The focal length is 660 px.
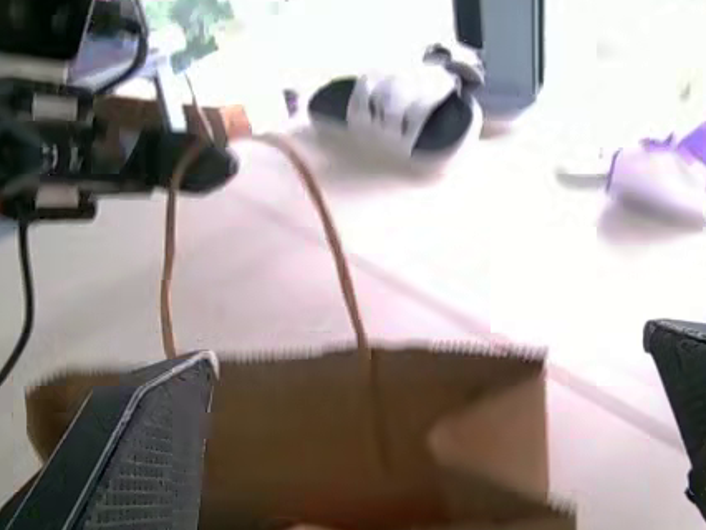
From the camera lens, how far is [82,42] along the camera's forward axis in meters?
0.28

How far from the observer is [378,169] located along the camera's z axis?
2.299 ft

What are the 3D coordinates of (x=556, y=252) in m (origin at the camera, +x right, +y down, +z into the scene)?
(0.164, -0.010, 0.526)

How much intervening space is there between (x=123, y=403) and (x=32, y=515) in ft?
0.06

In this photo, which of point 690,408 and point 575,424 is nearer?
point 690,408

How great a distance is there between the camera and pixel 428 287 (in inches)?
20.25

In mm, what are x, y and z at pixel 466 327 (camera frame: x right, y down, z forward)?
(81, 45, 464)

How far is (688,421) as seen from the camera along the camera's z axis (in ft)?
0.29

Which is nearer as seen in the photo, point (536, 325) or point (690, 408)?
point (690, 408)

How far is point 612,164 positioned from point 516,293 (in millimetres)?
162

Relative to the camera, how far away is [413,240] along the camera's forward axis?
577 mm

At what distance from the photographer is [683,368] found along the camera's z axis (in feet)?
0.30

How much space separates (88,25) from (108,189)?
6.8 cm

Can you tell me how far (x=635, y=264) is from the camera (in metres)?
0.49

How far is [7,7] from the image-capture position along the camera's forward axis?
0.837 feet

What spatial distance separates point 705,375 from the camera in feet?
0.28

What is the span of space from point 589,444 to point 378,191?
371 millimetres

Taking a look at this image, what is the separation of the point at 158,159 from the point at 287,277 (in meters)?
0.27

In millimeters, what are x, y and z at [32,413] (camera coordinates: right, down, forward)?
(-116, 54, 238)

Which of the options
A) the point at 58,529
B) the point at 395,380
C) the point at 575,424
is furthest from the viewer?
the point at 575,424

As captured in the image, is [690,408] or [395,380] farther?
[395,380]

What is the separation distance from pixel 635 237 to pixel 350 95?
0.39m

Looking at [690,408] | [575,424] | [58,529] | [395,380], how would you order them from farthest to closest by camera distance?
[575,424], [395,380], [690,408], [58,529]
